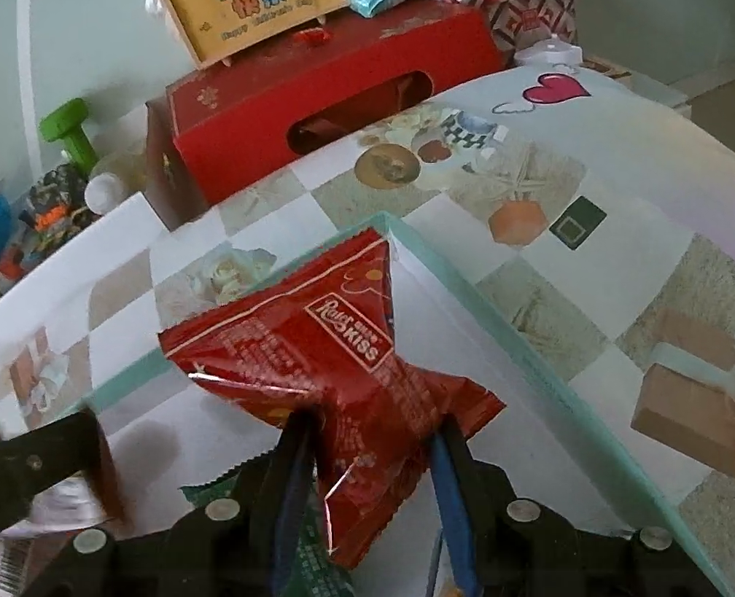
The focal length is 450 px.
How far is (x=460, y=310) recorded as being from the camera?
0.600 ft

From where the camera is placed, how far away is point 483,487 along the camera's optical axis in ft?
0.270

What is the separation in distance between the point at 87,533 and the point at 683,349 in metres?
0.190

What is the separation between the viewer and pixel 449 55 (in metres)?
0.389

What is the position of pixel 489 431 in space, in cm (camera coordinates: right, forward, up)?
(4.5, 15.7, -4.9)

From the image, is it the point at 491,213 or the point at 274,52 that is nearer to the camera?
the point at 491,213

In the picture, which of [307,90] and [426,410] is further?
[307,90]

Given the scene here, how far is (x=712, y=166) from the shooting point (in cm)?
20.4

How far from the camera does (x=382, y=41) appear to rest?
369 millimetres

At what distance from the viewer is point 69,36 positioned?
409 millimetres

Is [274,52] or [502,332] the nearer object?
[502,332]

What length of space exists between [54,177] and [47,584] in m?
0.586

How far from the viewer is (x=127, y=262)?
0.307 meters

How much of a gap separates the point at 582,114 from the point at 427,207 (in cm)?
13.8

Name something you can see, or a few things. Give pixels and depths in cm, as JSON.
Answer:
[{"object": "red Kiss snack bag", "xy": [327, 369], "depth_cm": 10.0}, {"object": "tray", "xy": [502, 332], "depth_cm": 15.8}]

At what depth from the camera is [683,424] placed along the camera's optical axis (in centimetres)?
12.8

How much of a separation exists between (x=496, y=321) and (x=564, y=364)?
0.036m

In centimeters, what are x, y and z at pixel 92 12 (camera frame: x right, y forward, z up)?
(-34.9, 40.5, 36.6)
